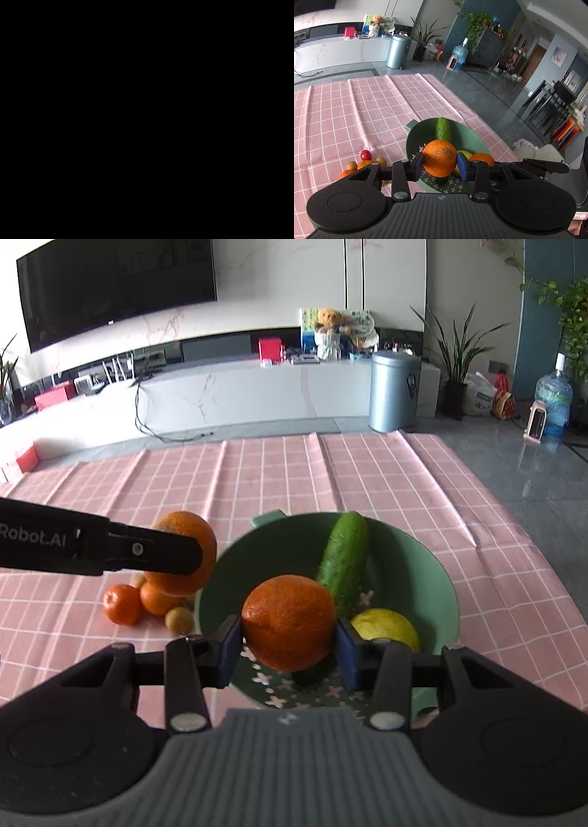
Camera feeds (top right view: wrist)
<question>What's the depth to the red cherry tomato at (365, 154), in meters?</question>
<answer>0.252 m from the camera.</answer>
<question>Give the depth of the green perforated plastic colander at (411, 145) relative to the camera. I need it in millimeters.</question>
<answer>282 mm from the camera.</answer>
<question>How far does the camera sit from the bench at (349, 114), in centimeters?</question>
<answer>Somewhere near 33.2 cm.</answer>
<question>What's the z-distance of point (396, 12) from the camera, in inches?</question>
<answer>Roughly 52.1 in.</answer>
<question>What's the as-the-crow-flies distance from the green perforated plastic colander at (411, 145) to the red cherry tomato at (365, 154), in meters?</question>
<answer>Somewhere around 0.103 m.</answer>
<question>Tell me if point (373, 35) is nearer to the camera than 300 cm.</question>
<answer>Yes.</answer>
